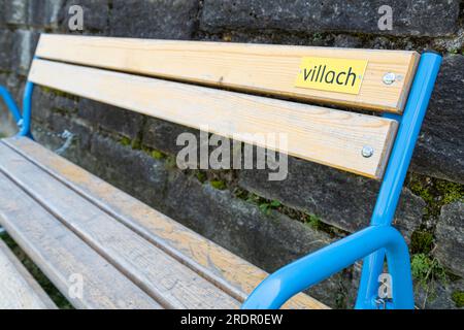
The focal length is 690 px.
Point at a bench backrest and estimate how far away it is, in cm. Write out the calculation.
Position in the image: (249, 71)
Edge pixels: (35, 59), (400, 111)
Size in pixels = √((400 - 35)² + (111 - 59)²) = 369 px
Real size ≈ 101.4 cm
Distance = focal length × real size / size in pixels = 690 × 101.4 / 369 = 189.6 cm
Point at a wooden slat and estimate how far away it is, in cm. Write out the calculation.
Position in the image: (240, 65)
Edge pixels: (39, 46), (410, 80)
Size in pixels = √((410 - 39)² + (80 - 46)²) = 373 px
Real size ≈ 105.6 cm
Distance = focal length × real size / size in pixels = 690 × 105.6 / 373 = 195.3 cm
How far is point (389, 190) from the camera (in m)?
1.586
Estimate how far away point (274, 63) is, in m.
1.831
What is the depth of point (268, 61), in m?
1.847
